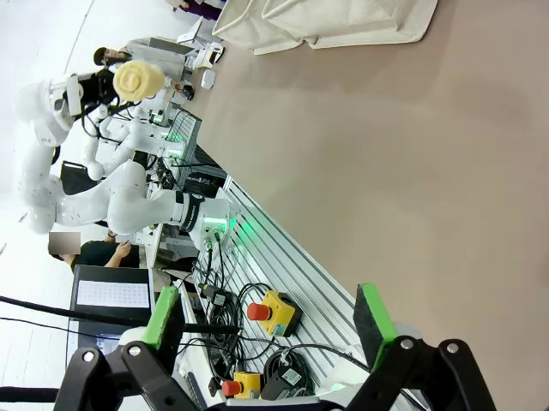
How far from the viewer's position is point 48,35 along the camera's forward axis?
3.196 meters

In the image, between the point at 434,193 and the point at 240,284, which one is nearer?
the point at 434,193

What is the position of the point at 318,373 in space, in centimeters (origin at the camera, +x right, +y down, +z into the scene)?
(8.4, 31.2, 53.9)

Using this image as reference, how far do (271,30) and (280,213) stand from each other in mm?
366

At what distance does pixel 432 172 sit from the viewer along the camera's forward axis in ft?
0.933

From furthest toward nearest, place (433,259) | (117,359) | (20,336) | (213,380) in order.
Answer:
(20,336)
(213,380)
(433,259)
(117,359)

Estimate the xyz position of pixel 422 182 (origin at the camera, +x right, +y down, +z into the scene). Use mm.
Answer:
(151, -30, 294)

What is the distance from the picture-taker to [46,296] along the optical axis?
2.941m

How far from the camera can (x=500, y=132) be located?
8.79 inches

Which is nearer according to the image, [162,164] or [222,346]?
[222,346]

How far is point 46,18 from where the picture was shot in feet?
10.052

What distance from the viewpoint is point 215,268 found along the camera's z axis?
3.452ft

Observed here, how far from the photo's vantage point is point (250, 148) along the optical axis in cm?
66.9

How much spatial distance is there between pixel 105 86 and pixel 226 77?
517 millimetres

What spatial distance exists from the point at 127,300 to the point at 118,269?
193 millimetres

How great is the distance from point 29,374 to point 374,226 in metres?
3.293

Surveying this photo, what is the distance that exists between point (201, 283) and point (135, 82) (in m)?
0.778

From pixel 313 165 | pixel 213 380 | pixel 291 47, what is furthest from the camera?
pixel 213 380

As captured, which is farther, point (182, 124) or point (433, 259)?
point (182, 124)

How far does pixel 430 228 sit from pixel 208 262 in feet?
2.777

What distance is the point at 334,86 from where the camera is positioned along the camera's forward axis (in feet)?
1.488

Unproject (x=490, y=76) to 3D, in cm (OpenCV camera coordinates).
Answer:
(21.3, -13.4, 23.4)

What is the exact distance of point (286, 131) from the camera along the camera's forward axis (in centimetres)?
55.4
